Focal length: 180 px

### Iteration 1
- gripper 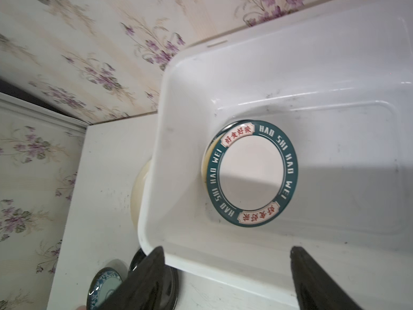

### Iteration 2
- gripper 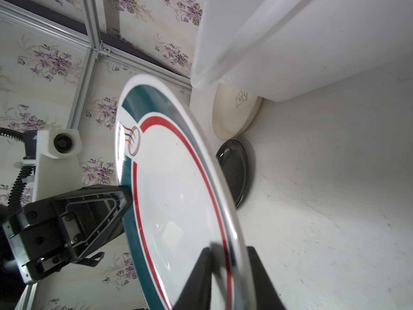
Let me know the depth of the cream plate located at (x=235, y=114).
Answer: Around 411 millimetres.
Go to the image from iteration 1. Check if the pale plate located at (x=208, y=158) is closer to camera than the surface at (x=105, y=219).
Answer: yes
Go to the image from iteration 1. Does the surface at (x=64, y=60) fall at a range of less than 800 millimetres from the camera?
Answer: yes
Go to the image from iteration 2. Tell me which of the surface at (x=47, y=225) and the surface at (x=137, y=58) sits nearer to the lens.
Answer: Pretty sure it's the surface at (x=47, y=225).
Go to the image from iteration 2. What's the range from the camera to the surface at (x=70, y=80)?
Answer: About 706 millimetres from the camera.
